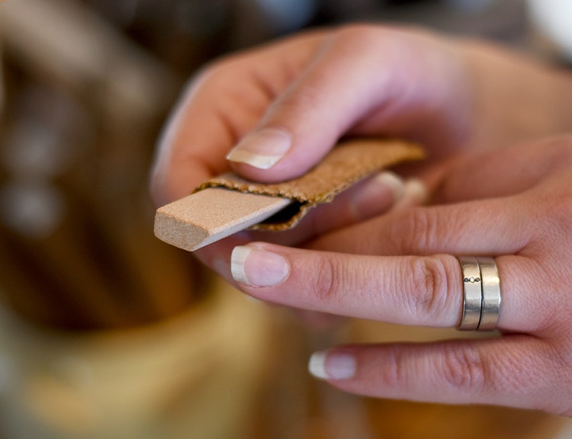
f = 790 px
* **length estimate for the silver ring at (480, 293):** 0.019 m
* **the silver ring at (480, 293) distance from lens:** 0.203 m
